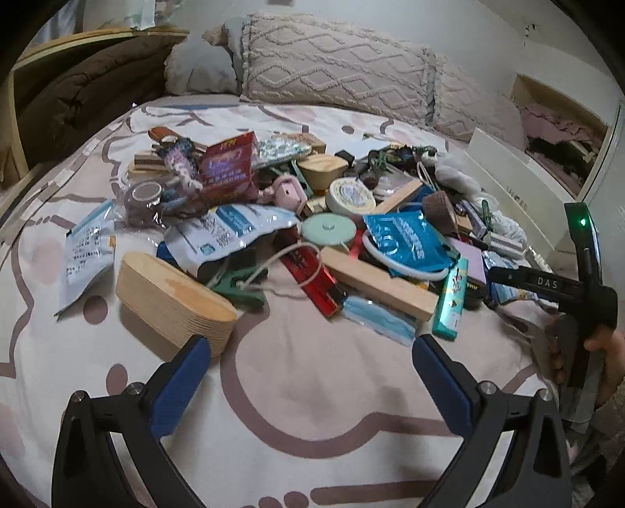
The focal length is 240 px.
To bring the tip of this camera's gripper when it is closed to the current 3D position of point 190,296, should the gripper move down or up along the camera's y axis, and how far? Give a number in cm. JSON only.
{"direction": "up", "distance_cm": 2.0}

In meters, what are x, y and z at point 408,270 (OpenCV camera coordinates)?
(0.069, 0.001, 0.159)

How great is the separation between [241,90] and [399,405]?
892mm

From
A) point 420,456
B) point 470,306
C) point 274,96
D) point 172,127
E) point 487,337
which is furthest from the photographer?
point 274,96

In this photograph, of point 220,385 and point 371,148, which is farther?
point 371,148

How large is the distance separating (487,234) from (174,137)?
397 millimetres

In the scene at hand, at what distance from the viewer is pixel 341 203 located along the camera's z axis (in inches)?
8.47

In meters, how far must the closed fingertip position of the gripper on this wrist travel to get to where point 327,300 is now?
0.035

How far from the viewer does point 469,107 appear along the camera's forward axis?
639mm

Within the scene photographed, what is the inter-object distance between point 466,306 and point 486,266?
0.074 meters

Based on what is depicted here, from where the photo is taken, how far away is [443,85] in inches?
24.04

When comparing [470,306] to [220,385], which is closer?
[220,385]

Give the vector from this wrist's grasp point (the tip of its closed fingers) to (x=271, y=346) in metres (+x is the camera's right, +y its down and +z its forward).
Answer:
(-0.022, 0.011, 0.004)

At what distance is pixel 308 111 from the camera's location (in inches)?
15.88

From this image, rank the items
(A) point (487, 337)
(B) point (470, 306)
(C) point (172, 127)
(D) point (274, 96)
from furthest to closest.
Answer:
(D) point (274, 96) > (C) point (172, 127) > (B) point (470, 306) > (A) point (487, 337)

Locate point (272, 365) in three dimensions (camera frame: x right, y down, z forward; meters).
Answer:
(-0.021, 0.055, 0.127)

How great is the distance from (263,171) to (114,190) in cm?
17.9

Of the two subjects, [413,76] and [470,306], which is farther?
[413,76]

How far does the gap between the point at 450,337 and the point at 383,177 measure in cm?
20.2

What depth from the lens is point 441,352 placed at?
8.6cm

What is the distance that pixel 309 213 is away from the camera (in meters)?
0.223

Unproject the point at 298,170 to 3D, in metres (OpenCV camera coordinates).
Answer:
(-0.012, -0.099, 0.229)

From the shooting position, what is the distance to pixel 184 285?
12.0 centimetres

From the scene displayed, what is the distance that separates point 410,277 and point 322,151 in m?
0.255

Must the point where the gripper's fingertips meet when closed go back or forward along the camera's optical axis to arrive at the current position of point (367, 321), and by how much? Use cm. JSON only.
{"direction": "forward", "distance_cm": 3.0}

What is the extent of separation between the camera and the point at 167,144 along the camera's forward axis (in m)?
0.182

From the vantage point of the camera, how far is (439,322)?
15.8 centimetres
